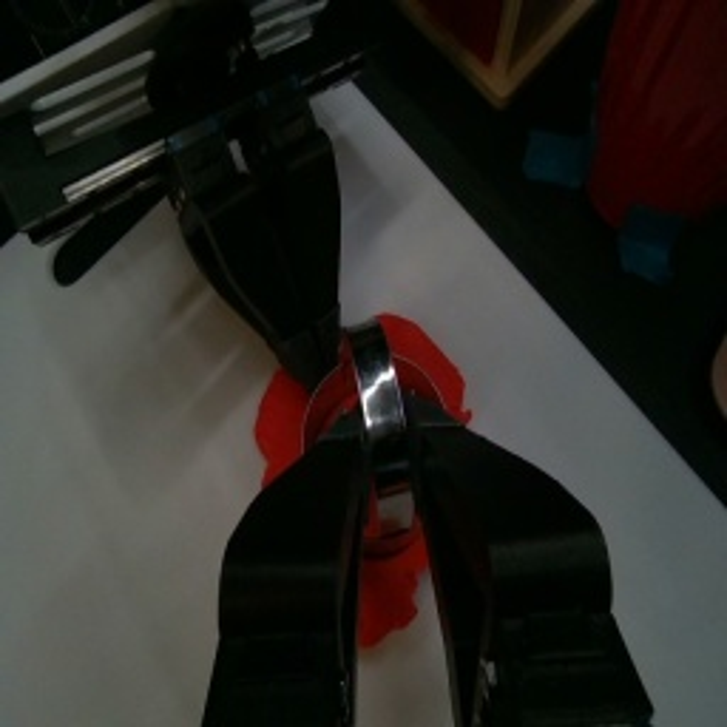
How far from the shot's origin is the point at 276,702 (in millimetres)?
64

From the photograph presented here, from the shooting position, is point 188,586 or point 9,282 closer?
point 188,586

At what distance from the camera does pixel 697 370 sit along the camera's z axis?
18.4 cm

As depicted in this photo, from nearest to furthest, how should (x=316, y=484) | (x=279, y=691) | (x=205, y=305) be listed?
(x=279, y=691) → (x=316, y=484) → (x=205, y=305)

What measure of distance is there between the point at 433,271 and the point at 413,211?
2.6cm

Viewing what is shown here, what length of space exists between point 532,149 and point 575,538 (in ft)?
0.593

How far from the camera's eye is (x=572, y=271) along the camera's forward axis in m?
0.199

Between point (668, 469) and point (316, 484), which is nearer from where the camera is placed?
point (316, 484)

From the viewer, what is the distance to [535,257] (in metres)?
0.202

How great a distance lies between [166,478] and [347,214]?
4.75 inches

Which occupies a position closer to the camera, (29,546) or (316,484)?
(316,484)

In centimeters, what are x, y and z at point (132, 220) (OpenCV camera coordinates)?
(-11.8, -5.3, 22.3)

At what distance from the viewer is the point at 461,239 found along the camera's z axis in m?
0.207

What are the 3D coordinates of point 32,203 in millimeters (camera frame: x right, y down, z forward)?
(-90, -32, 119)

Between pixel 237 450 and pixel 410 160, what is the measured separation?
0.132m

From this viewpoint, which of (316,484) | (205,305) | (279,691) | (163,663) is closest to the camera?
(279,691)

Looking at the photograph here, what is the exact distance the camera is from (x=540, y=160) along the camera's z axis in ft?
0.702

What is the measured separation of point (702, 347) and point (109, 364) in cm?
26.0

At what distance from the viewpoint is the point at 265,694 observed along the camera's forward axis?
0.065 metres

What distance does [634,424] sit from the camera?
0.180 m

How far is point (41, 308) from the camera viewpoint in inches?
8.36

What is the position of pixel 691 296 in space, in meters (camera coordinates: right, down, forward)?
(0.142, -0.021, 0.192)

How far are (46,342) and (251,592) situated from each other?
193 mm
